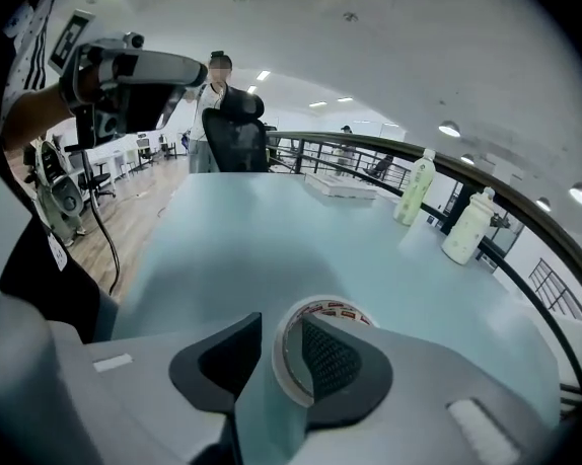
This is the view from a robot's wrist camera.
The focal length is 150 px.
### Of point column 354, row 202 and the black chair at column 233, row 142, which has the smaller depth?
point column 354, row 202

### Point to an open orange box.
not found

